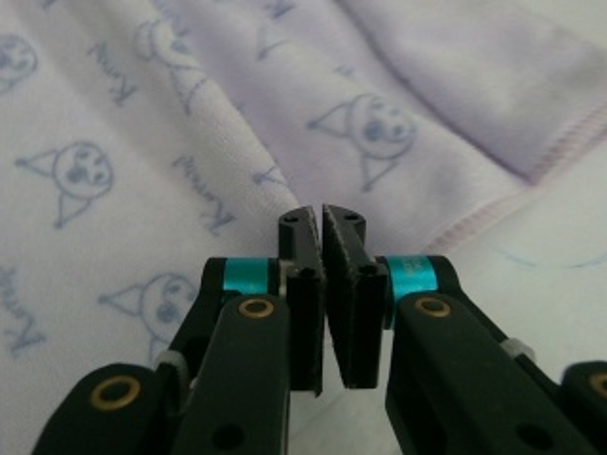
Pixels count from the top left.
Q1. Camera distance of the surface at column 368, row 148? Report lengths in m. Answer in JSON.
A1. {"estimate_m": 0.124}

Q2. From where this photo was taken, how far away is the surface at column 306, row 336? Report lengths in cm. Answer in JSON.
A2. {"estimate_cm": 8.1}

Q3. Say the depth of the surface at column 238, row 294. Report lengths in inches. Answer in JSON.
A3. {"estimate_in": 3.3}

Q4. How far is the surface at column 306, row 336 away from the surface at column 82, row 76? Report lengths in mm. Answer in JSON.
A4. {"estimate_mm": 109}

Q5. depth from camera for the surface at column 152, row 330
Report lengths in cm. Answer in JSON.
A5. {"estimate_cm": 9.4}

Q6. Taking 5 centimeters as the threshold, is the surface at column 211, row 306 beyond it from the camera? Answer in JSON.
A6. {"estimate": true}

